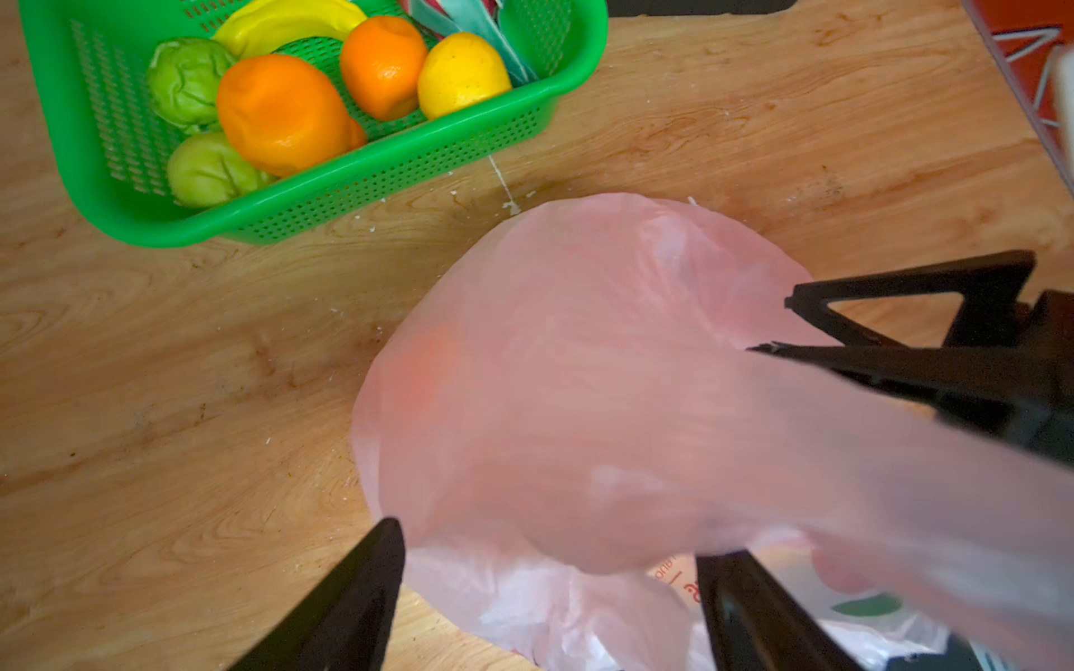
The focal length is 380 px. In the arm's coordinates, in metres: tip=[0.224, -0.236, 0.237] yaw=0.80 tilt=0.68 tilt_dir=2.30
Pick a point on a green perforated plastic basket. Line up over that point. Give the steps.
Green perforated plastic basket: at (128, 197)
Going straight down, the gripper lands at: (525, 449)
Error right in the picture ~ -0.269 m
Error up in the picture ~ 0.162 m
Picture right, in the arm's axes = (cos(yaw), sin(yaw)) = (cos(0.80), sin(0.80)) = (0.697, 0.717)
Picture up, in the arm's axes = (-sin(yaw), cos(yaw)) = (-0.717, 0.697)
Move = error right * picture right + error up * picture up = -0.269 * (0.697, 0.717) + 0.162 * (-0.717, 0.697) = (-0.304, -0.080) m
Target = tip + move = (0.224, -0.236) + (-0.304, -0.080) = (-0.080, -0.316) m
Distance to move = sqrt((-0.304)**2 + (-0.080)**2) = 0.314 m
Already lined up (within 0.02 m)? 0.314 >= 0.02, so no
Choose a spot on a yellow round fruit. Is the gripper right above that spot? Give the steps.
Yellow round fruit: at (464, 78)
Going straight down, the gripper lands at: (525, 449)
Error right in the picture ~ -0.049 m
Error up in the picture ~ 0.260 m
Picture right, in the arm's axes = (cos(yaw), sin(yaw)) = (cos(0.80), sin(0.80)) = (0.697, 0.717)
Picture up, in the arm's axes = (-sin(yaw), cos(yaw)) = (-0.717, 0.697)
Move = error right * picture right + error up * picture up = -0.049 * (0.697, 0.717) + 0.260 * (-0.717, 0.697) = (-0.221, 0.146) m
Target = tip + move = (0.224, -0.236) + (-0.221, 0.146) = (0.003, -0.090) m
Distance to move = sqrt((-0.221)**2 + 0.146**2) = 0.265 m
Lined up (within 0.02 m)? 0.265 >= 0.02, so no
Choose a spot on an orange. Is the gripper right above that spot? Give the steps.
Orange: at (288, 124)
Going straight down, the gripper lands at: (525, 449)
Error right in the picture ~ -0.156 m
Error up in the picture ~ 0.199 m
Picture right, in the arm's axes = (cos(yaw), sin(yaw)) = (cos(0.80), sin(0.80)) = (0.697, 0.717)
Picture up, in the arm's axes = (-sin(yaw), cos(yaw)) = (-0.717, 0.697)
Move = error right * picture right + error up * picture up = -0.156 * (0.697, 0.717) + 0.199 * (-0.717, 0.697) = (-0.251, 0.027) m
Target = tip + move = (0.224, -0.236) + (-0.251, 0.027) = (-0.027, -0.209) m
Distance to move = sqrt((-0.251)**2 + 0.027**2) = 0.252 m
Lined up (within 0.02 m)? 0.252 >= 0.02, so no
